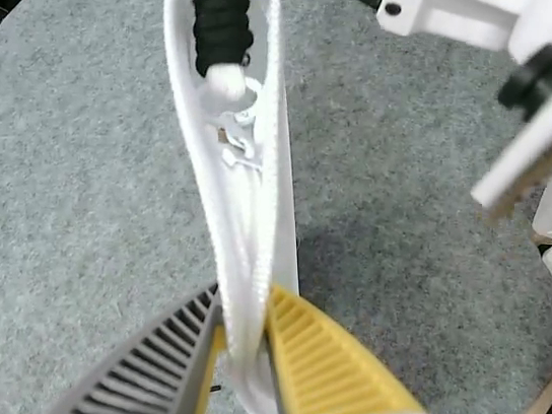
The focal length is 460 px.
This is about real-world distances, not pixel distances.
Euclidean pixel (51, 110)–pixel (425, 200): 0.32 m
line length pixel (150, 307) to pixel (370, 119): 0.21 m
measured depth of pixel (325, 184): 0.33 m
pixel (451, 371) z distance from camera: 0.28 m
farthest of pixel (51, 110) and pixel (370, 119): Pixel (51, 110)
